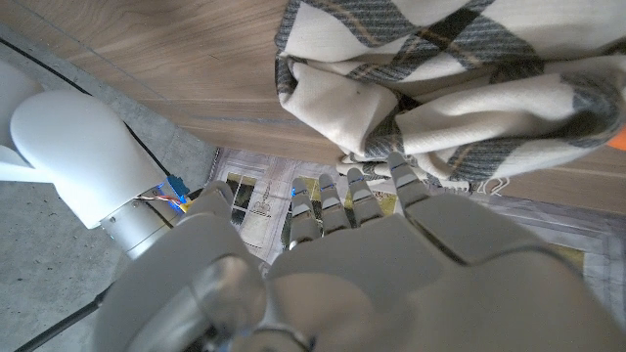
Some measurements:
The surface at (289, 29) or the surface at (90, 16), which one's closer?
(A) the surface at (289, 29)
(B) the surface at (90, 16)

(A) the surface at (289, 29)

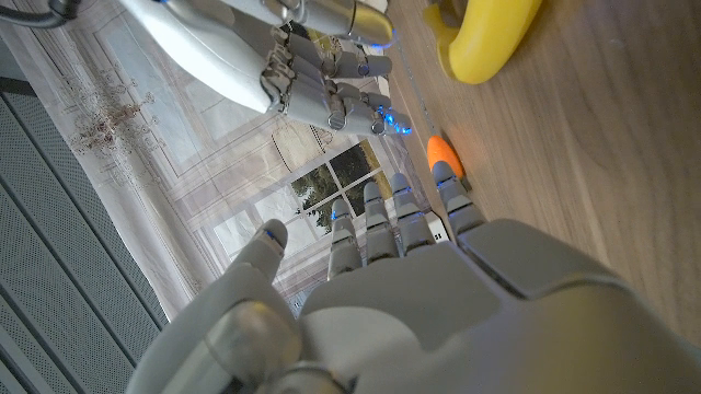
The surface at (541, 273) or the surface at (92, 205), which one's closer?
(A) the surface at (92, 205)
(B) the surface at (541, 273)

(B) the surface at (541, 273)

